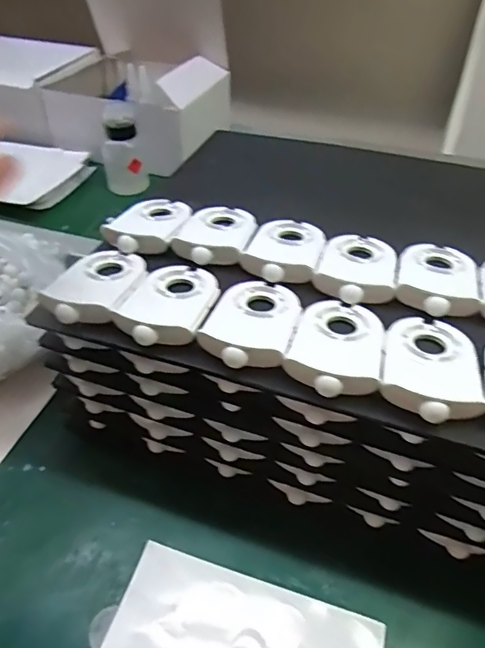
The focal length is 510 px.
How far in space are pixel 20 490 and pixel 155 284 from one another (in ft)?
0.66

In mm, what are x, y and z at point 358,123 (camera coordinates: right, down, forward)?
(421, -725, 1830)

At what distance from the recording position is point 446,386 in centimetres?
30.2

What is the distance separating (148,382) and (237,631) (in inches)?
6.95

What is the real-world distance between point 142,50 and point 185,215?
0.59 m

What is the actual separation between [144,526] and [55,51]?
1.07 meters

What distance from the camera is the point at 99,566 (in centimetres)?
36.0

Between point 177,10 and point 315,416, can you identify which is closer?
point 315,416

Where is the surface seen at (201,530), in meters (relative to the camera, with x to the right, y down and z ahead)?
(-0.033, 0.169, 0.414)

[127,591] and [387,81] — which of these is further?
[387,81]

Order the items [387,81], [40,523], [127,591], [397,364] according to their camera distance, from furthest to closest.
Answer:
[387,81]
[40,523]
[127,591]
[397,364]

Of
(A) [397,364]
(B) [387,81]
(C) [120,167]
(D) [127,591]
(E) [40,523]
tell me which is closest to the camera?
(A) [397,364]

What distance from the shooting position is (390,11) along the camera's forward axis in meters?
1.62

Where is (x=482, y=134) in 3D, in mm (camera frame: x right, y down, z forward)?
(839, -662, 1768)

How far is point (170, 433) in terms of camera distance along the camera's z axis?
0.41 m

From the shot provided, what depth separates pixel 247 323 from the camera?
341 mm

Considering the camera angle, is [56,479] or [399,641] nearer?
[399,641]

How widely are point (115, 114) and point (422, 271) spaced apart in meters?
0.53

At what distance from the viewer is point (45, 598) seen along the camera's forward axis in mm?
344

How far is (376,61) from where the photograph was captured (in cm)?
170.7

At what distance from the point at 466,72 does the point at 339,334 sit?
1.45m

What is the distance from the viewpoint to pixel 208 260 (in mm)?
398

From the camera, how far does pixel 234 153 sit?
0.59 m
